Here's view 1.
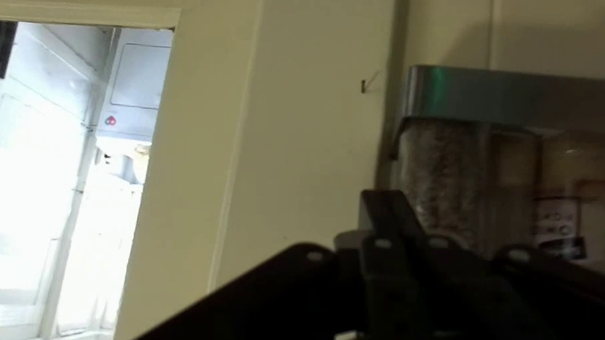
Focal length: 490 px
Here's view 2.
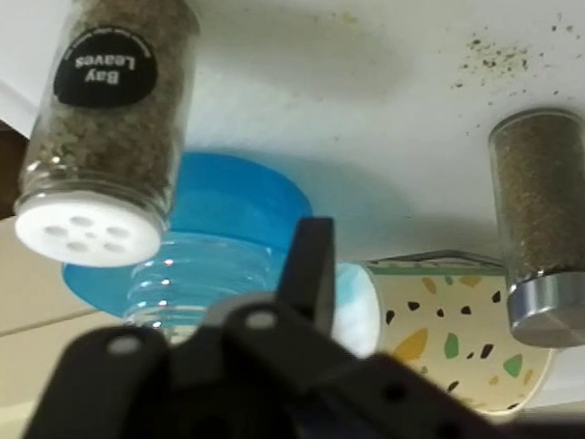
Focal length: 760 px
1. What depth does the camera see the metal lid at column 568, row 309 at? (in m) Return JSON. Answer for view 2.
{"value_m": 0.266}
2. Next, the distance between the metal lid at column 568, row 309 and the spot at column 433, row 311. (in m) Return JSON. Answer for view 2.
{"value_m": 0.099}
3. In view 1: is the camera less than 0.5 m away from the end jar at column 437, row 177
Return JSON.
{"value": true}
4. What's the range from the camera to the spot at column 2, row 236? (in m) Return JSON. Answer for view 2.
{"value_m": 1.070}
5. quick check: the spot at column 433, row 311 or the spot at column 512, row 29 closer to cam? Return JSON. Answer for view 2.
{"value": "spot at column 512, row 29"}
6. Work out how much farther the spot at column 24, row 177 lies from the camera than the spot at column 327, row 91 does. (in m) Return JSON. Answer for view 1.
{"value_m": 2.398}
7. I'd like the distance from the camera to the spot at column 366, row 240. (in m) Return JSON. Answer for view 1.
{"value_m": 0.128}
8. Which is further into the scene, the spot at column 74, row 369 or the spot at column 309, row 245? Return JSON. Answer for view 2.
{"value": "spot at column 309, row 245"}
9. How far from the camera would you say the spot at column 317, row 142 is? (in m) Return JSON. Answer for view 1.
{"value_m": 0.297}
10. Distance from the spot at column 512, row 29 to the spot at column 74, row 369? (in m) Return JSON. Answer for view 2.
{"value_m": 0.210}
